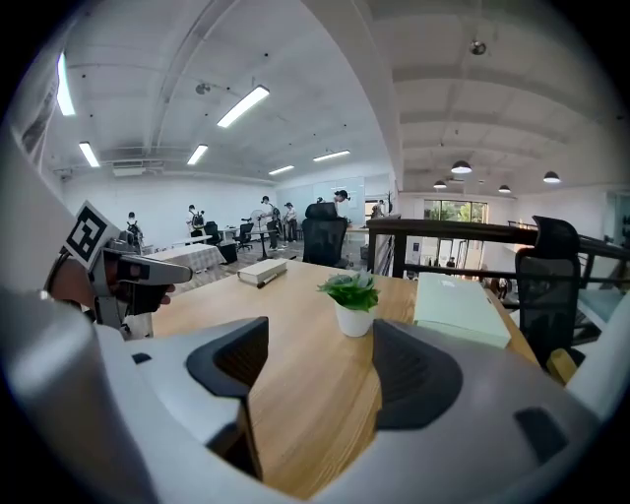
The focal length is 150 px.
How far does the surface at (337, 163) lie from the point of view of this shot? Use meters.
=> 5.09 metres
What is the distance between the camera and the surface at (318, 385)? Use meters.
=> 0.21 metres
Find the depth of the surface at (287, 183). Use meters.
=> 6.12 metres
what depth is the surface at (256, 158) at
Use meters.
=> 5.28 metres
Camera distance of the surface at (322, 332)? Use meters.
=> 0.35 metres
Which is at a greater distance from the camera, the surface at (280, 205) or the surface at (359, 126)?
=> the surface at (280, 205)
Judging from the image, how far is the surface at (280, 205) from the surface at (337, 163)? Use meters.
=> 3.10 metres
